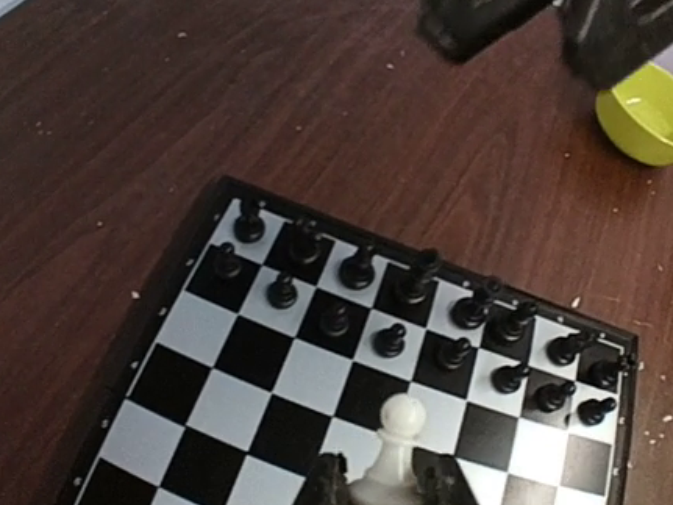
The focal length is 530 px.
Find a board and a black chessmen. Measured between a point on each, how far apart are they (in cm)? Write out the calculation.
Board: at (236, 390), depth ≈ 23.7 cm
Black chessmen: at (250, 225), depth ≈ 28.2 cm
Offset in the image plane ≈ 7.8 cm
Depth offset = 28.2 - 23.7 = 4.5 cm
Distance = √(offset in the image plane² + depth offset²) = √(7.8² + 4.5²) = 9.0 cm
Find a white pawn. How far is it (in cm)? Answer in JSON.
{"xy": [386, 496], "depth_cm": 8.8}
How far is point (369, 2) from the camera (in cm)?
47.0
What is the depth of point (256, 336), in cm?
25.5
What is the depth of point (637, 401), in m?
0.298
